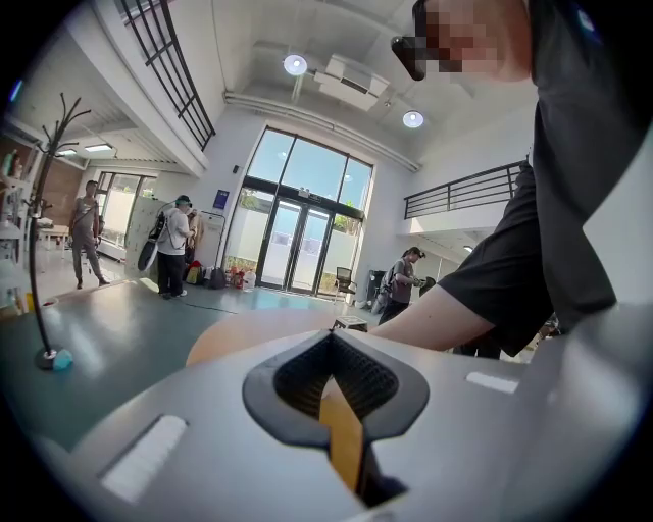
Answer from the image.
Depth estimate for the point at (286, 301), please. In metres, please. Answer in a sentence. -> In camera coordinates, the point at (286, 301) has a depth of 3.045 m.
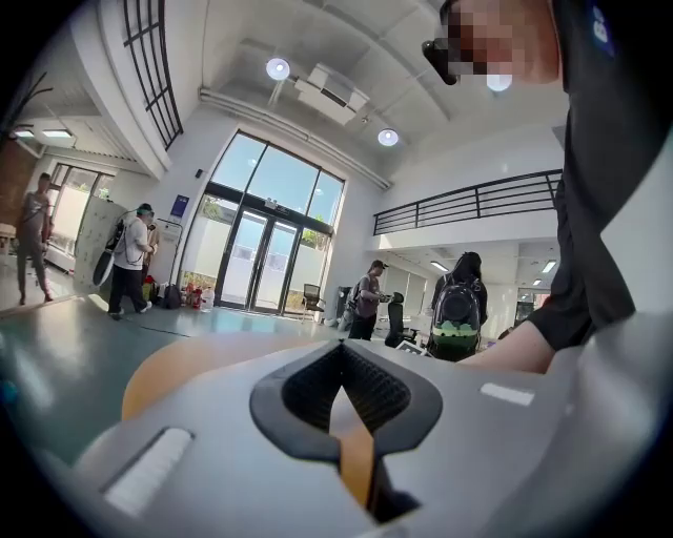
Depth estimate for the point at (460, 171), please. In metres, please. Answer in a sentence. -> In camera coordinates, the point at (460, 171) has a depth of 2.793 m.
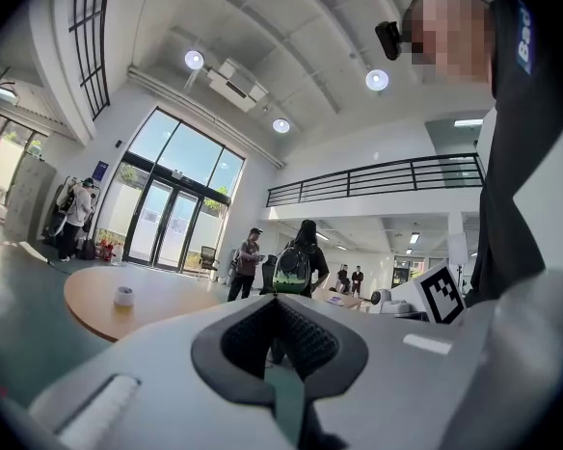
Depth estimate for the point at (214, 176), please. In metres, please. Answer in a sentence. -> In camera coordinates, the point at (214, 176) has a depth of 4.132 m.
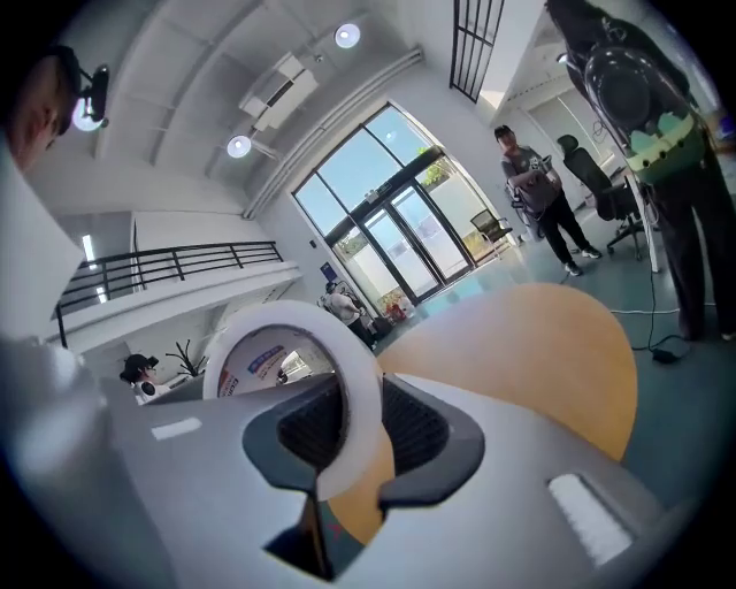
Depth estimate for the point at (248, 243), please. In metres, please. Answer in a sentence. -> In camera coordinates, the point at (248, 243) has a depth of 3.508 m.
